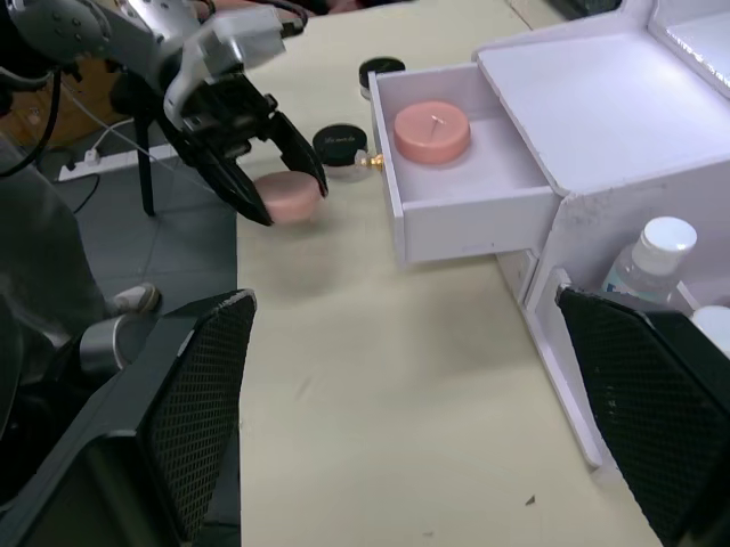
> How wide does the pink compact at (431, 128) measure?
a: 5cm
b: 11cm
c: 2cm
a
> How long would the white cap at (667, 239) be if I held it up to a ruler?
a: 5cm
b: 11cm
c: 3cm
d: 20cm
c
